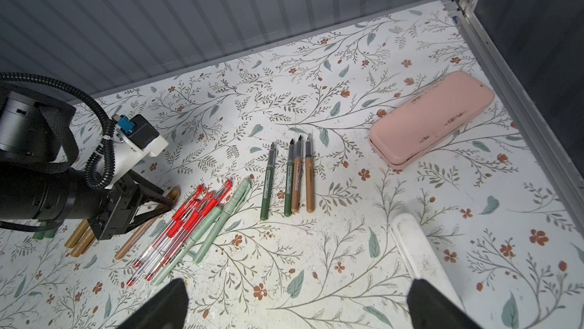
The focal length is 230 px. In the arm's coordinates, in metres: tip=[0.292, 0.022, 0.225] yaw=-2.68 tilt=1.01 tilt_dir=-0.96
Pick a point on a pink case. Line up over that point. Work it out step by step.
Pink case: at (433, 119)
Where the gripper would land: (343, 301)
Error right in the image ≈ 0.143 m
Error up in the image ≈ 0.202 m
Image right, in the arm's axes = (cos(yaw), sin(yaw)) = (cos(-2.68), sin(-2.68)) = (-0.895, -0.445)
Image up, in the arm's axes = (-sin(yaw), cos(yaw)) = (0.445, -0.895)
Move = error right × image right + error up × image up = 0.143 × (-0.895, -0.445) + 0.202 × (0.445, -0.895) = (-0.038, -0.244) m
New position = tip + move = (0.292, 0.022) + (-0.038, -0.244) = (0.254, -0.222) m
Distance to move = √((-0.038)² + (-0.244)²) = 0.247 m
Lined up before moving (within 0.02 m)? 0.247 ≥ 0.02, so no
